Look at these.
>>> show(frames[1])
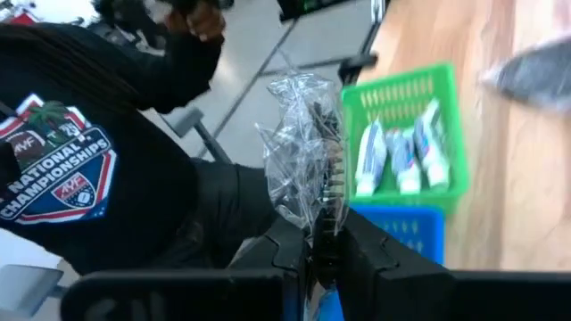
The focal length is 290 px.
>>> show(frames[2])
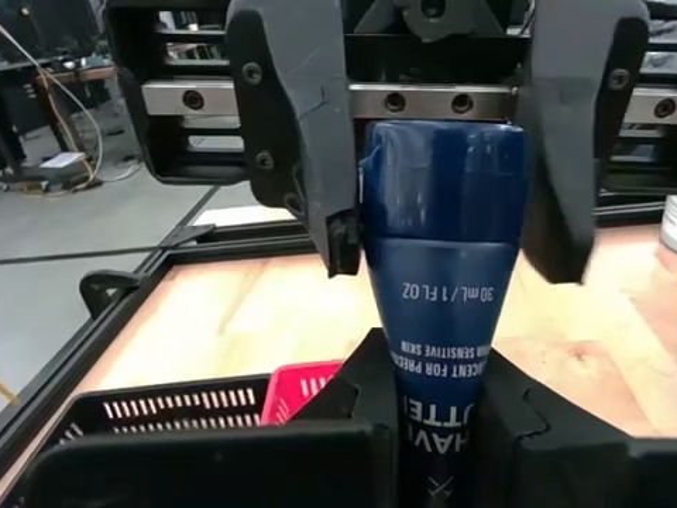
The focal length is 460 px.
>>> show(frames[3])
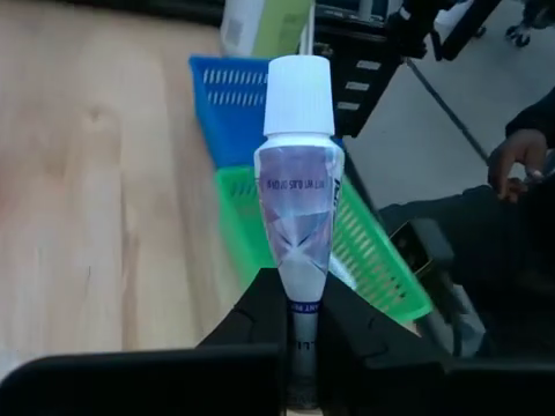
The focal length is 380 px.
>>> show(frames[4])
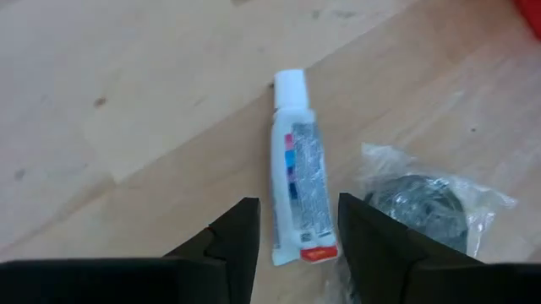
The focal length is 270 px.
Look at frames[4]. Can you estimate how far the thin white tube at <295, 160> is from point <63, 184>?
around 111 mm
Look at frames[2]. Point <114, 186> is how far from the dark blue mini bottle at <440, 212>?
around 4609 mm
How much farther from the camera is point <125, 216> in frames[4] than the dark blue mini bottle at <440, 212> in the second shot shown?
65 mm
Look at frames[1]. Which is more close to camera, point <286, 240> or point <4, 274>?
point <286, 240>
